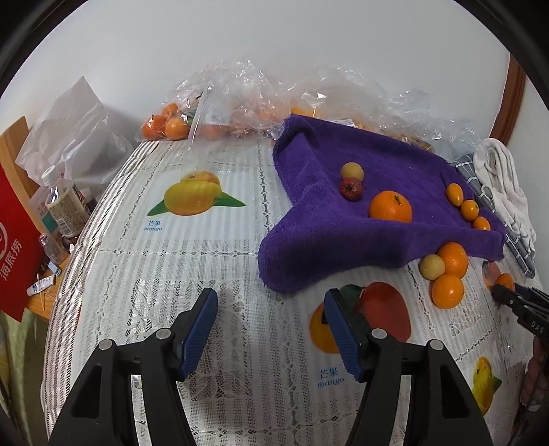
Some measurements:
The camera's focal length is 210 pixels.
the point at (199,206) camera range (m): 0.18
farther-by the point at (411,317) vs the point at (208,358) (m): 0.03
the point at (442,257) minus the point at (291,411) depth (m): 0.06
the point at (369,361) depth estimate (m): 0.06
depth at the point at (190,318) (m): 0.09
